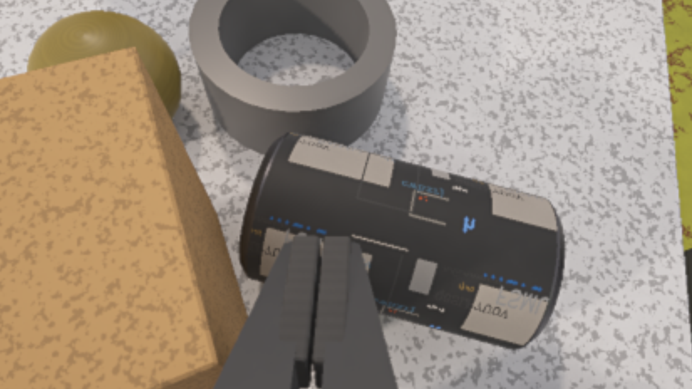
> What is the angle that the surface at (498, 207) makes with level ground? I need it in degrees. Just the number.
21
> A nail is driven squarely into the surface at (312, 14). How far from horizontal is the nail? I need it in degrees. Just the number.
0
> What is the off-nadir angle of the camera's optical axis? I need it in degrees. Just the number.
24
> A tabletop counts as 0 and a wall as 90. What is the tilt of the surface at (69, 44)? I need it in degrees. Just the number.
10
